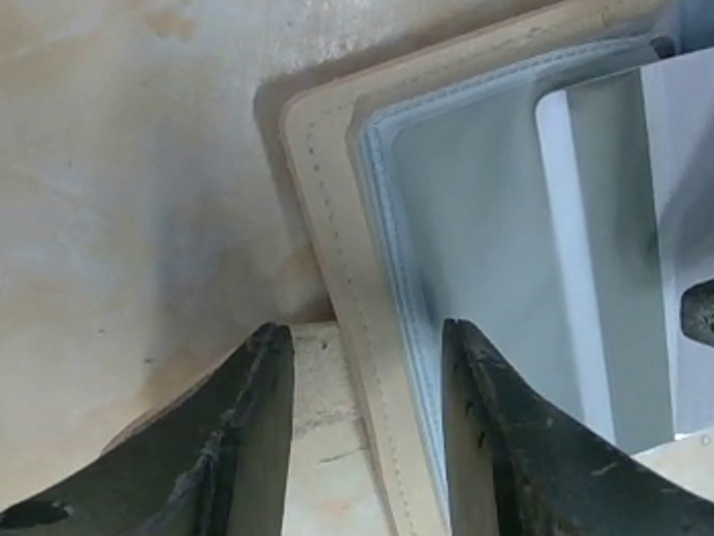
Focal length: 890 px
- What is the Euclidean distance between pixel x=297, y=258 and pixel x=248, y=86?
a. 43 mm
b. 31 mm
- b. 31 mm
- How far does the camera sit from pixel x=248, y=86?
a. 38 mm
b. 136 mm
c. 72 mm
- b. 136 mm
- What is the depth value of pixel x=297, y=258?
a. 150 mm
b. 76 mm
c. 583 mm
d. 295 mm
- a. 150 mm
